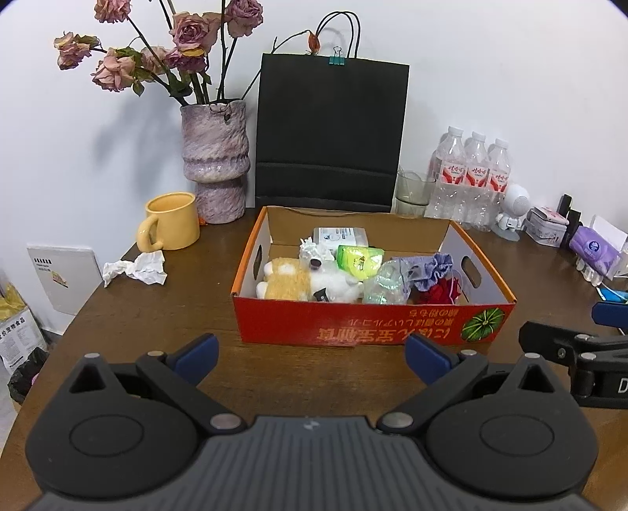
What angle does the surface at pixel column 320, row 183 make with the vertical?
about 1°
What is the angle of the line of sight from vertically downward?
about 58°
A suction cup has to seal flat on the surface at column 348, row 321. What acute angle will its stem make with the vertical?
about 86°
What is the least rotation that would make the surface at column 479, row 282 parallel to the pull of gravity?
about 7°
